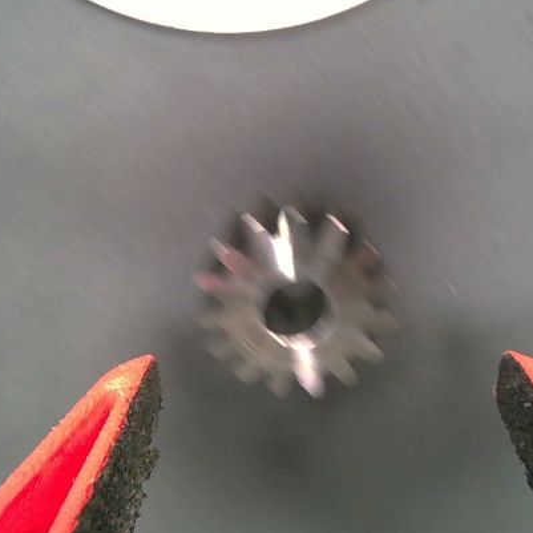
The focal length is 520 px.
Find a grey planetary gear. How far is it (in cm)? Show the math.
Pixel: (297, 310)
Opposite edges: (204, 324), (383, 279)
Apparent size = √((383 − 204)² + (324 − 279)²) = 185 px
Real size ≈ 4.9 cm
Depth = focal length × real size ÷ apparent size = 520 × 4.9 ÷ 185 = 13.8 cm
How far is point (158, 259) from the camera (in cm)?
13.3
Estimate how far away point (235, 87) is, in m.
0.119
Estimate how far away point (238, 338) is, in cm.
13.9
